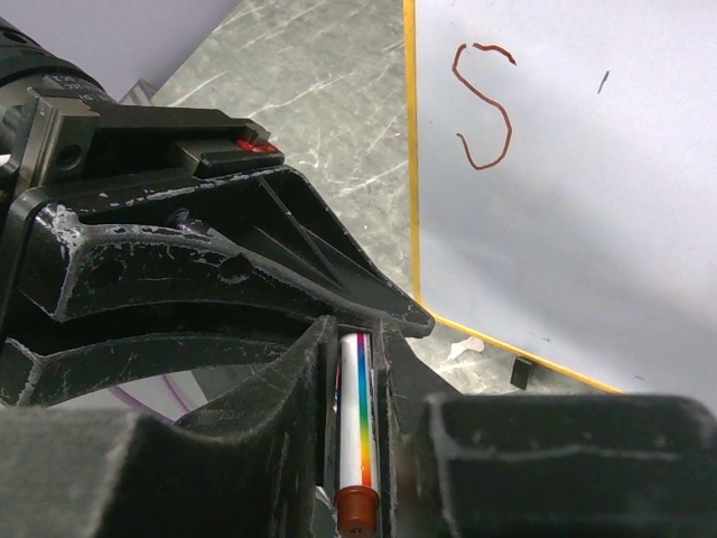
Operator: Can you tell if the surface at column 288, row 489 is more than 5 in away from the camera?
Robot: no
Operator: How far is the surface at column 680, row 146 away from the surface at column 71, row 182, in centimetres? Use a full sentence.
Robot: The Euclidean distance from the surface at column 680, row 146 to the surface at column 71, row 182 measures 24.5 cm.
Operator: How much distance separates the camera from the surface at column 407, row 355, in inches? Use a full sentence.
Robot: From the lens, the surface at column 407, row 355 is about 4.3 in away.
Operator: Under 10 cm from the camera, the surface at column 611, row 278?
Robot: no
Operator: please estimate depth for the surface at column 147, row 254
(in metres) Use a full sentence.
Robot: Looking through the camera, the surface at column 147, row 254 is about 0.111 m away.
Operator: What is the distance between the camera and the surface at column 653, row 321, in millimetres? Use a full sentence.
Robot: The distance between the lens and the surface at column 653, row 321 is 290 mm.
